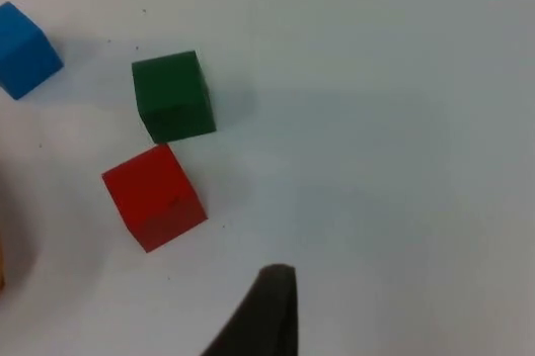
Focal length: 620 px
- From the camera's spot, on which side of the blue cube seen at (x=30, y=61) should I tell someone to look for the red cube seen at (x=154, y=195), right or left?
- right
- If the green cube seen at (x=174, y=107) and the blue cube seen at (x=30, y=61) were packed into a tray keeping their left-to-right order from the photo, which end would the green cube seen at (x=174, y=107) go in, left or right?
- right
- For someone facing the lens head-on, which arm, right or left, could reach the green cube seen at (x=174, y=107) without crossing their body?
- right
